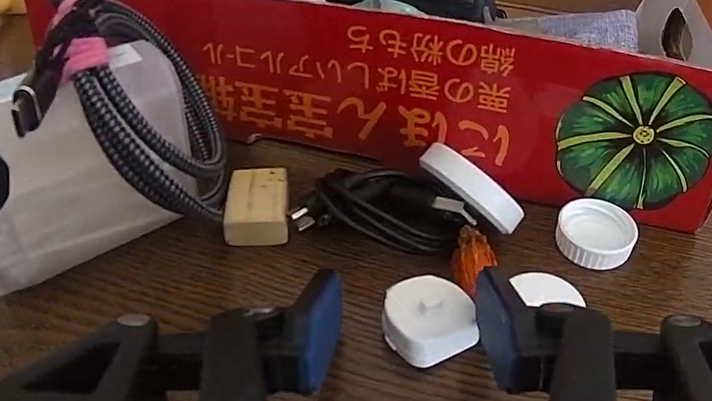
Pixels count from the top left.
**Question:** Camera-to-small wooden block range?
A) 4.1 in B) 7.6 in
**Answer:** B

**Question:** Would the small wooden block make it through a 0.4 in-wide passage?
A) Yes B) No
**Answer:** B

